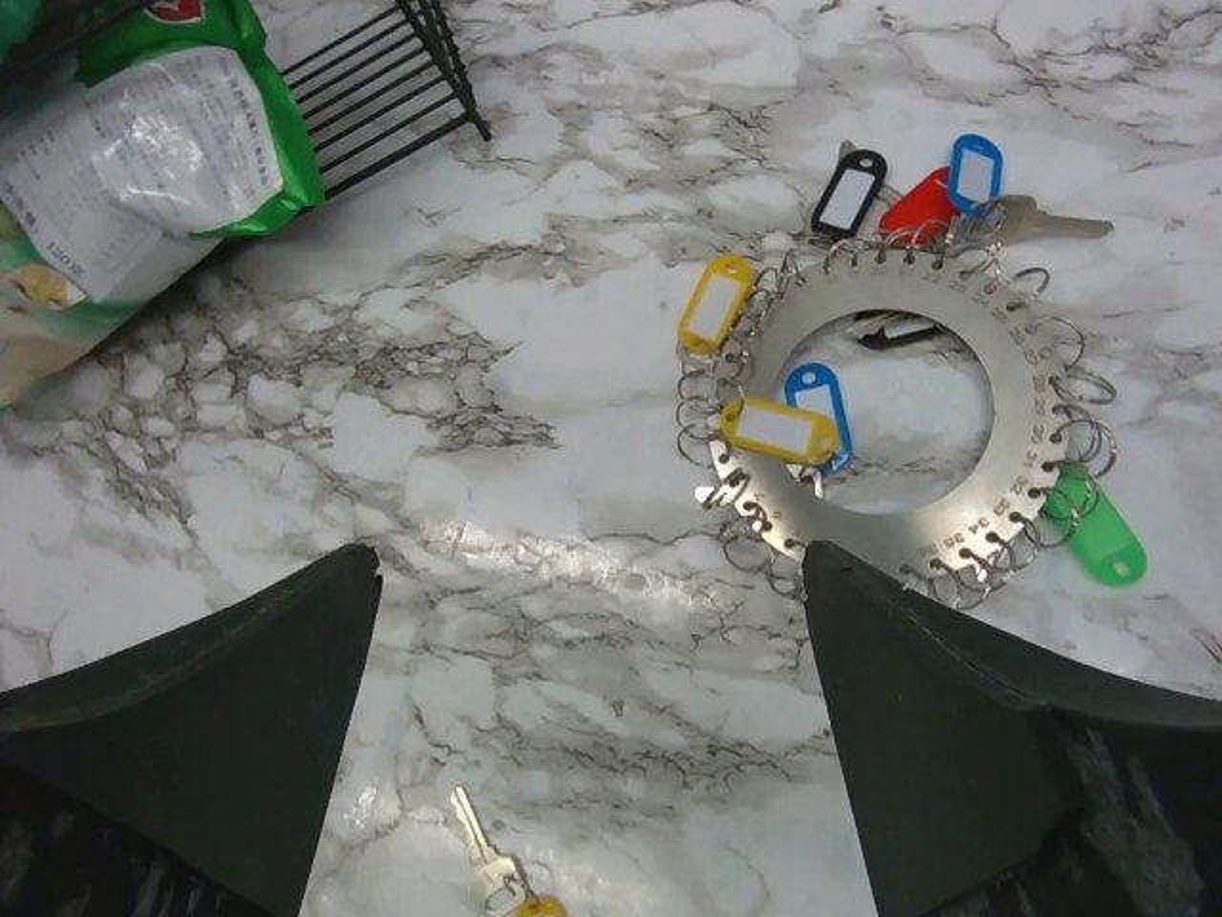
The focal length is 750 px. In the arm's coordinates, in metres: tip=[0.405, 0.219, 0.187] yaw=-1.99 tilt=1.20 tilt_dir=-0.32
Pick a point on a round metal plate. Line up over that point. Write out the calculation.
Round metal plate: at (948, 530)
Going straight down, the gripper lands at: (711, 634)
Offset right in the image ≈ 0.095 m
Offset up in the image ≈ 0.036 m
Image right, in the arm's axes = (cos(yaw), sin(yaw)) = (cos(-1.99), sin(-1.99)) = (-0.407, -0.913)
Image up, in the arm's axes = (-sin(yaw), cos(yaw)) = (0.913, -0.407)
Move = offset right × image right + offset up × image up = 0.095 × (-0.407, -0.913) + 0.036 × (0.913, -0.407) = (-0.006, -0.101) m
Target = tip + move = (0.405, 0.219) + (-0.006, -0.101) = (0.399, 0.118) m
Distance to move = √((-0.006)² + (-0.101)²) = 0.101 m
Already lined up (within 0.02 m)? 0.101 ≥ 0.02, so no
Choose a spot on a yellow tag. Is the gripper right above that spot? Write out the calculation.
Yellow tag: at (718, 297)
Going straight down, the gripper lands at: (711, 634)
Offset right in the image ≈ 0.012 m
Offset up in the image ≈ 0.148 m
Image right, in the arm's axes = (cos(yaw), sin(yaw)) = (cos(-1.99), sin(-1.99)) = (-0.407, -0.913)
Image up, in the arm's axes = (-sin(yaw), cos(yaw)) = (0.913, -0.407)
Move = offset right × image right + offset up × image up = 0.012 × (-0.407, -0.913) + 0.148 × (0.913, -0.407) = (0.130, -0.071) m
Target = tip + move = (0.405, 0.219) + (0.130, -0.071) = (0.535, 0.148) m
Distance to move = √(0.130² + (-0.071)²) = 0.148 m
Lined up (within 0.02 m)? 0.148 ≥ 0.02, so no
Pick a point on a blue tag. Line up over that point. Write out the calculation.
Blue tag: at (812, 386)
Going straight down, the gripper lands at: (711, 634)
Offset right in the image ≈ 0.049 m
Offset up in the image ≈ 0.101 m
Image right, in the arm's axes = (cos(yaw), sin(yaw)) = (cos(-1.99), sin(-1.99)) = (-0.407, -0.913)
Image up, in the arm's axes = (-sin(yaw), cos(yaw)) = (0.913, -0.407)
Move = offset right × image right + offset up × image up = 0.049 × (-0.407, -0.913) + 0.101 × (0.913, -0.407) = (0.072, -0.086) m
Target = tip + move = (0.405, 0.219) + (0.072, -0.086) = (0.477, 0.133) m
Distance to move = √(0.072² + (-0.086)²) = 0.112 m
Already lined up (within 0.02 m)? 0.112 ≥ 0.02, so no
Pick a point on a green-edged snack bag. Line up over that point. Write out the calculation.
Green-edged snack bag: at (172, 151)
Going straight down, the gripper lands at: (711, 634)
Offset right in the image ≈ -0.219 m
Offset up in the image ≈ 0.212 m
Image right, in the arm's axes = (cos(yaw), sin(yaw)) = (cos(-1.99), sin(-1.99)) = (-0.407, -0.913)
Image up, in the arm's axes = (-sin(yaw), cos(yaw)) = (0.913, -0.407)
Move = offset right × image right + offset up × image up = -0.219 × (-0.407, -0.913) + 0.212 × (0.913, -0.407) = (0.283, 0.114) m
Target = tip + move = (0.405, 0.219) + (0.283, 0.114) = (0.688, 0.333) m
Distance to move = √(0.283² + 0.114²) = 0.305 m
Already lined up (within 0.02 m)? 0.305 ≥ 0.02, so no
